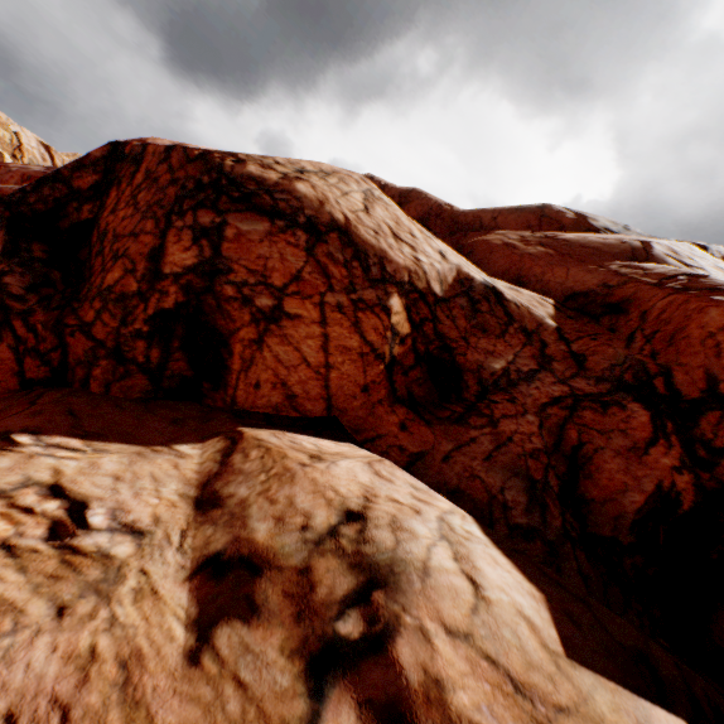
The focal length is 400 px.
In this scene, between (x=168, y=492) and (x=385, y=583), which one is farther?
(x=168, y=492)

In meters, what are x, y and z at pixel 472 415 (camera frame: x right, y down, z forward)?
(2.51, 1.21, 9.28)

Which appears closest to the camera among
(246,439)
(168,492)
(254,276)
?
(168,492)

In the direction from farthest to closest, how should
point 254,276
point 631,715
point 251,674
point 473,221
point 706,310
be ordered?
point 473,221 → point 706,310 → point 254,276 → point 631,715 → point 251,674

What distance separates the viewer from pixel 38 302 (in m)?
8.61

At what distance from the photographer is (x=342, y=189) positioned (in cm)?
993

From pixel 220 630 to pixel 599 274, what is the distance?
13.8 metres

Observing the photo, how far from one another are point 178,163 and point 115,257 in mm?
2444

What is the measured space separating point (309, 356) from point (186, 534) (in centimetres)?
417

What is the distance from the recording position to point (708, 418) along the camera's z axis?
8.90 metres

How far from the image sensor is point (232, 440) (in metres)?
6.72

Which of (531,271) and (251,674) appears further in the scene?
(531,271)

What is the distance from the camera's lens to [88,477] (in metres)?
5.31

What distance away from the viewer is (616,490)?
8.92 meters

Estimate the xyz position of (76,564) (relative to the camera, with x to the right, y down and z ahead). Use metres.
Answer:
(-2.91, 2.06, 4.07)

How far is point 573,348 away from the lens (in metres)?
10.5

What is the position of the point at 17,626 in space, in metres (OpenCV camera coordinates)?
(-2.90, 2.22, 3.36)

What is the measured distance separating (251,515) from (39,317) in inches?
260

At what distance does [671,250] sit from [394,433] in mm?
13521

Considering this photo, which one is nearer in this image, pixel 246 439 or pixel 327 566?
pixel 327 566

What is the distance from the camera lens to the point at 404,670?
3.62 m

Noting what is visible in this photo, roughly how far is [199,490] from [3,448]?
8.82 feet

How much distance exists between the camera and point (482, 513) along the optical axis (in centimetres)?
813
